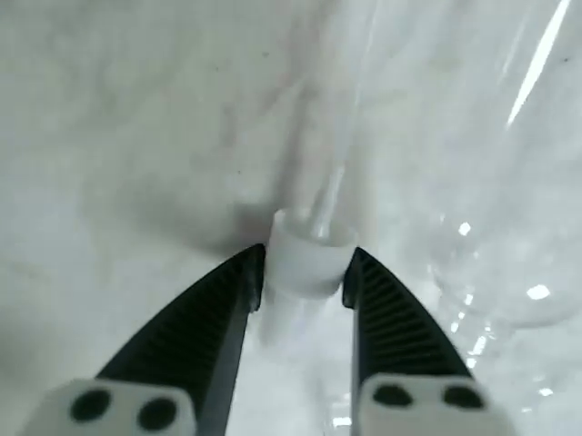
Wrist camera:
> camera to the spot at x=560, y=282 distance pls
Don't use digits.
fourteen centimetres
> Please tell me the depth of the spot at x=475, y=210 as seen from the camera. Don't use digits.
thirteen centimetres
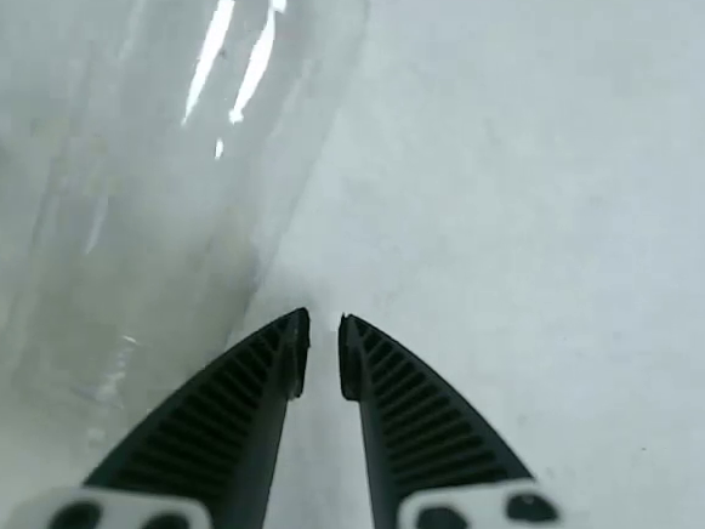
> camera to the spot at x=163, y=260 distance pls
Don't use digits.
fifteen centimetres
> Please tell me the depth of the spot at x=90, y=454 as seen from the camera. Don't use digits.
fifteen centimetres
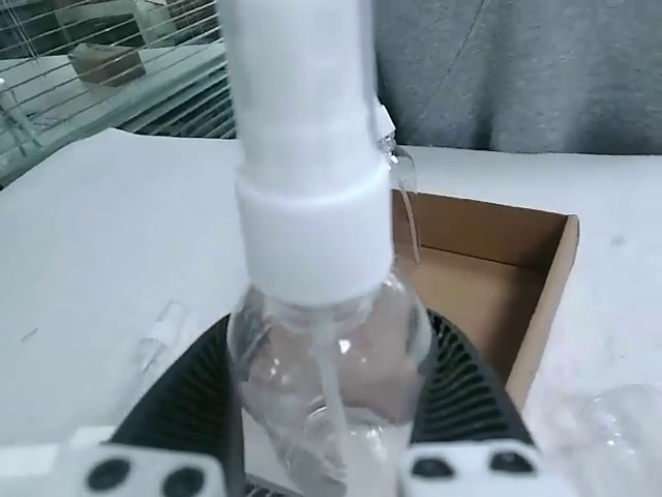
> camera to the spot at x=558, y=63 distance pls
Don't use digits.
thirty-eight centimetres
> Please tell me the depth of the spot at x=638, y=225 as seen from the camera. Don't use digits.
thirty-four centimetres
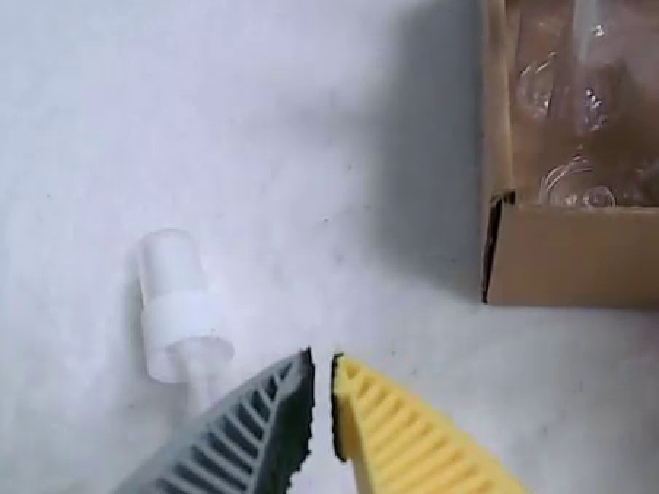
> camera to the spot at x=398, y=233 distance pls
Don't use digits.
twenty centimetres
> Please tell me the depth of the spot at x=352, y=75 as seen from the camera. Don't use digits.
twenty-four centimetres
